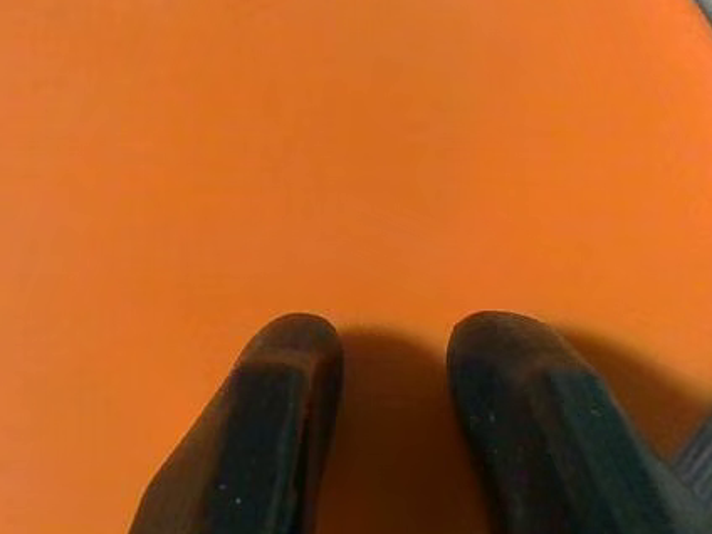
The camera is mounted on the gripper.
Which has the larger depth value, point (x=434, y=143) or point (x=568, y=400)?
Point (x=434, y=143).

Quick sanity check: point (x=437, y=335) more than 6 inches out from the camera? True or false?
False.

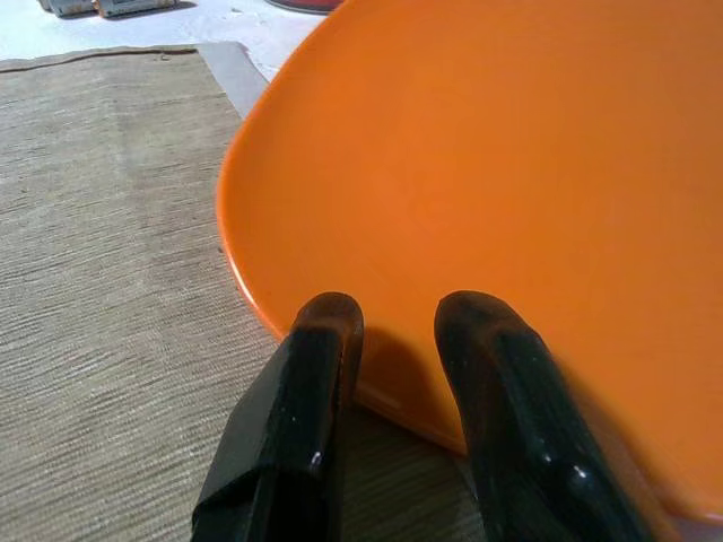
Quick sanity check: point (x=379, y=477) more than 3 inches out from the camera? True or false?
True.

